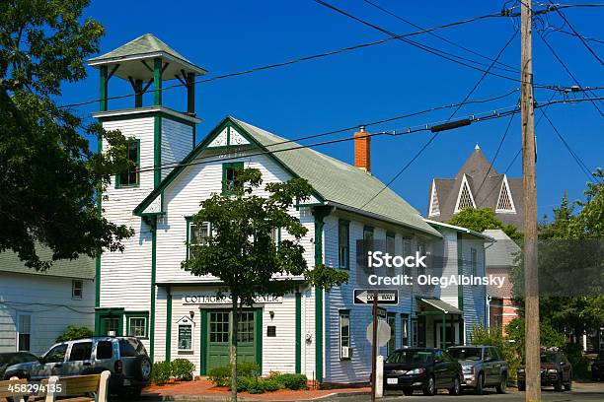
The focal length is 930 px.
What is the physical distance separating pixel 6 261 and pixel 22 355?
29.7ft

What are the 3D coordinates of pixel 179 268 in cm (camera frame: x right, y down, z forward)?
(-459, 253, 3484)

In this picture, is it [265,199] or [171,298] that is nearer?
[265,199]

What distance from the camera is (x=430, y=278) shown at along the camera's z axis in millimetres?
43406

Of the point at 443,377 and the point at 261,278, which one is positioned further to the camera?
the point at 443,377

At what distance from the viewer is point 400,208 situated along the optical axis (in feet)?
143

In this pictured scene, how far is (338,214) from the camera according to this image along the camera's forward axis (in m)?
33.9

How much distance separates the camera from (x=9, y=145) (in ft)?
71.3

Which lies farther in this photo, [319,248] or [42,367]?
[319,248]

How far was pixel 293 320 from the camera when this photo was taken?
3288cm

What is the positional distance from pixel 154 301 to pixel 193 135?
7784 mm

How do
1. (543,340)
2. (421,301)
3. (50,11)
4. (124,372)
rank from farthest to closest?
1. (543,340)
2. (421,301)
3. (124,372)
4. (50,11)

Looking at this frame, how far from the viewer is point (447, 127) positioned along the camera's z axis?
2381 centimetres

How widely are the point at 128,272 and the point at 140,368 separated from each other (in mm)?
9458

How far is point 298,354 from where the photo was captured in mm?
32438

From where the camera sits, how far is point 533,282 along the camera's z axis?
21141mm

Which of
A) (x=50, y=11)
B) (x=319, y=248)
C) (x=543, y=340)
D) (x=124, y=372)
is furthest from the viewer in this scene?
(x=543, y=340)

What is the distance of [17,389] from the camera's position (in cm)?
1516

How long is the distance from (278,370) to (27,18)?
15.8m

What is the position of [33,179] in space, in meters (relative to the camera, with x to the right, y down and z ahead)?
(-6.49, -0.51, 22.52)

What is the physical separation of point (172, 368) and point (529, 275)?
16280mm

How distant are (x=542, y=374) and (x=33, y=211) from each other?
75.3 feet

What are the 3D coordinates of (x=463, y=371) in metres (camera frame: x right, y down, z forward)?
(5.70, 6.05, 32.97)
